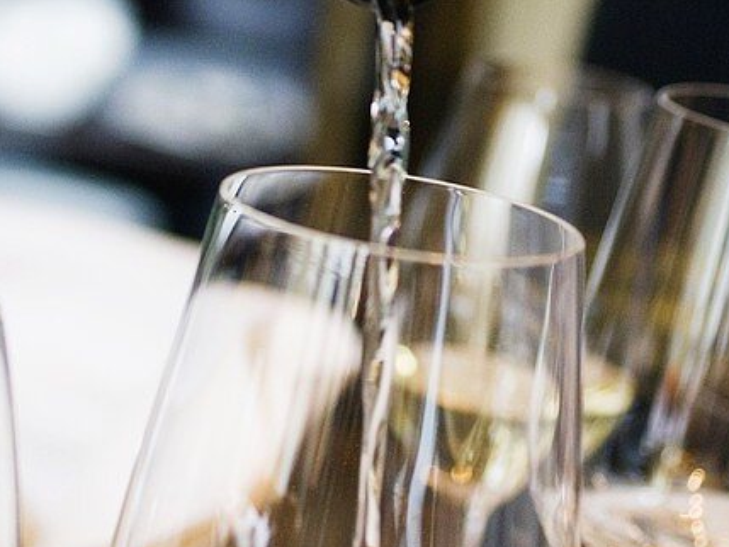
Operator: Is it the stemless wine glass @ (542,138) or the glass rim @ (403,252) that's farther from the camera? Answer in a sentence.
Robot: In terms of distance to the camera, between the stemless wine glass @ (542,138) and the glass rim @ (403,252) the larger belongs to the stemless wine glass.
